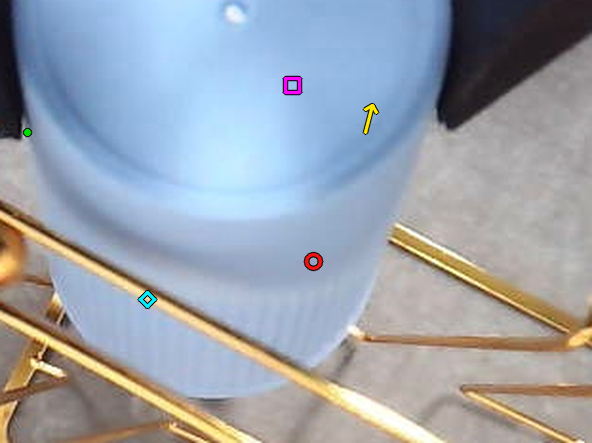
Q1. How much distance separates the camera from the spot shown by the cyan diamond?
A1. ~0.119 m

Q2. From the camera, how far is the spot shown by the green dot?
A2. ~0.118 m

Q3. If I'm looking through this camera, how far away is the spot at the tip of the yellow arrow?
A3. ~0.110 m

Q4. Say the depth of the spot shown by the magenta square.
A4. ~0.110 m

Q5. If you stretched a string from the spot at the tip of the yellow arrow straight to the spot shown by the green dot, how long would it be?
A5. ~0.047 m

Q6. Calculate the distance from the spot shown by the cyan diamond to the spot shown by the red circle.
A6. ~0.024 m

